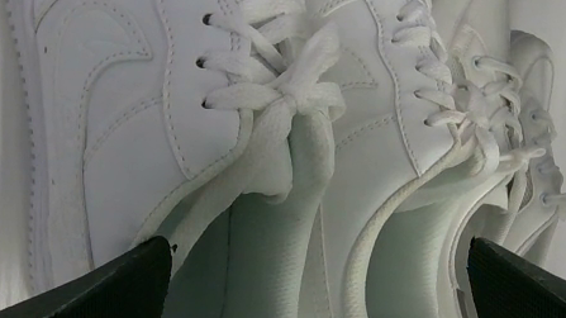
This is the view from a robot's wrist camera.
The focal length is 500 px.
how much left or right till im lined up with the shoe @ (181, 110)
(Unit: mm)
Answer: Left by 36 mm
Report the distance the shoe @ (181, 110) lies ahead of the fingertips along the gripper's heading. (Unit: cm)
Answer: ~2.0 cm
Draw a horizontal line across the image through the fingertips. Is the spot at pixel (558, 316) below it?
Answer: Yes
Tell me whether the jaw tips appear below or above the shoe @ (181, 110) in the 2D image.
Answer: Below
